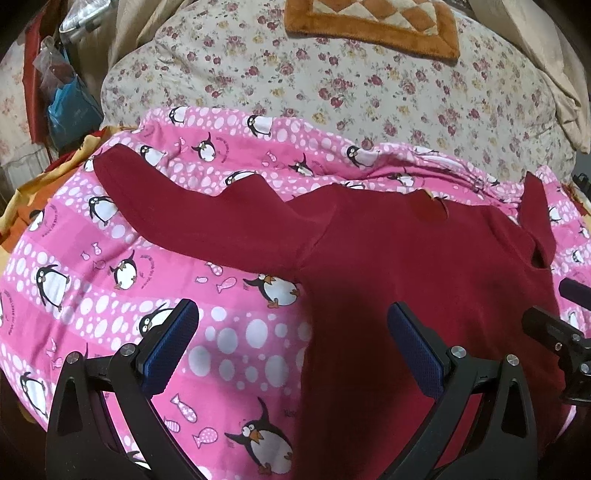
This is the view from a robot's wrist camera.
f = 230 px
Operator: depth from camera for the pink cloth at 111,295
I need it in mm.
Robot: around 196 millimetres
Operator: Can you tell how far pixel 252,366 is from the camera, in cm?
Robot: around 15.1 centimetres
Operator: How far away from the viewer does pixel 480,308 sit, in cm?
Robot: around 16.7 centimetres
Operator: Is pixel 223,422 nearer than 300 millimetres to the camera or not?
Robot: yes
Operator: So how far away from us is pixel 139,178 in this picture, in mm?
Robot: around 297 millimetres
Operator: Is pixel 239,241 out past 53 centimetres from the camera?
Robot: no
